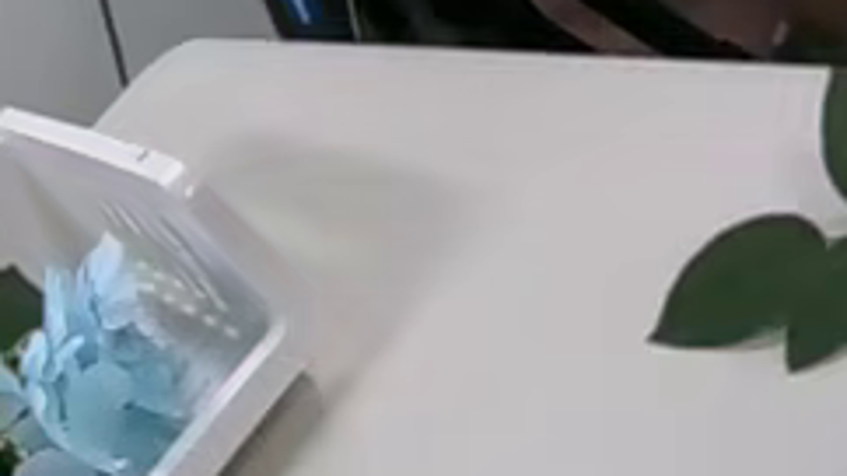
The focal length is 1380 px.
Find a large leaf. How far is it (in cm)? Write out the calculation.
Position in the image: (747, 278)
Endpoints: (708, 347), (773, 216)
Apparent span = √((773 - 708)² + (347 - 216)²) = 146 px
True span ≈ 5.4 cm
Distance = focal length × true span / apparent span = 1380 × 5.4 / 146 = 51.0 cm
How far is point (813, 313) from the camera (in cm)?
47.4
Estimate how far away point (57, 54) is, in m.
2.47
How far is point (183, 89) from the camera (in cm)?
98.6
